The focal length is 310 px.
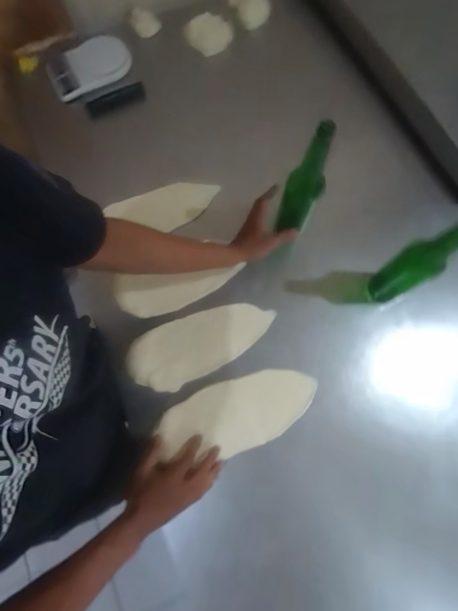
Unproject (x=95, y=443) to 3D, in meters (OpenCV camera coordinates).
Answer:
(-0.224, 0.232, 0.518)

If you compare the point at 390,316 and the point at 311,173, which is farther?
the point at 390,316

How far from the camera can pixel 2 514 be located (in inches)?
10.71

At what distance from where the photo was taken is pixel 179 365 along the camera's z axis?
2.072 feet

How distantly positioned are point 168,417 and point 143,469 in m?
0.10

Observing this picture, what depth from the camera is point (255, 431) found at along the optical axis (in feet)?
1.94

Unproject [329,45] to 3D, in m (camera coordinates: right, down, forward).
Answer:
(0.302, -0.785, 0.934)

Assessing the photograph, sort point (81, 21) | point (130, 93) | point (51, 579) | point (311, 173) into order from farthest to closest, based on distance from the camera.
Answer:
1. point (81, 21)
2. point (130, 93)
3. point (311, 173)
4. point (51, 579)

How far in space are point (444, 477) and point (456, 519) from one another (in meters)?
0.08

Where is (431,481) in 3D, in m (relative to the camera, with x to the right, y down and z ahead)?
(0.431, 0.374, 0.656)

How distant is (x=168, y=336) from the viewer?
638 mm

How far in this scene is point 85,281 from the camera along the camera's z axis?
0.63 meters

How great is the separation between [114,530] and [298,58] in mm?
1279

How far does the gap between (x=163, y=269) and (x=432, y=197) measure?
2.188 feet

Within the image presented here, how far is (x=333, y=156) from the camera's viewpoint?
2.492 ft

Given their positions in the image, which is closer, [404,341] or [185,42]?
[404,341]

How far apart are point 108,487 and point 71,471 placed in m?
0.06

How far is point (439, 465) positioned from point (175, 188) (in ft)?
2.77

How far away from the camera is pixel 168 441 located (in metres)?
0.58

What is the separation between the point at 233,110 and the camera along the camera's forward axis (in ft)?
2.86

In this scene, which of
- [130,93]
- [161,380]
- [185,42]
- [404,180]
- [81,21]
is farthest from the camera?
[81,21]

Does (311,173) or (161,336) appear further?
(161,336)

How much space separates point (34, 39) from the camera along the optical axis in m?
0.85
